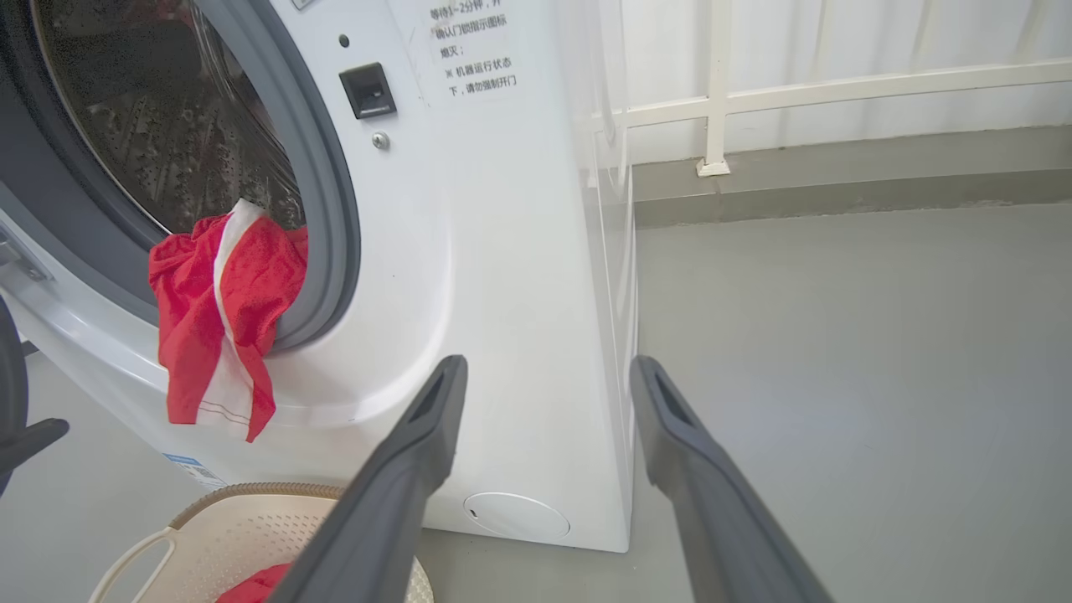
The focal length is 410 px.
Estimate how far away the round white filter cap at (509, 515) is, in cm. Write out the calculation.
True size ≈ 10.4 cm
Opposite edges: (463, 509), (570, 524)
Size in the image = √((570 − 463)² + (524 − 509)²) = 108 px
Depth = focal length × true size ÷ size in the image = 410 × 10.4 ÷ 108 = 39.5 cm
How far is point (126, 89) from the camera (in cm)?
40.1
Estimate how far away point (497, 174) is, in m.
0.175
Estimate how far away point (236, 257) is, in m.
0.301
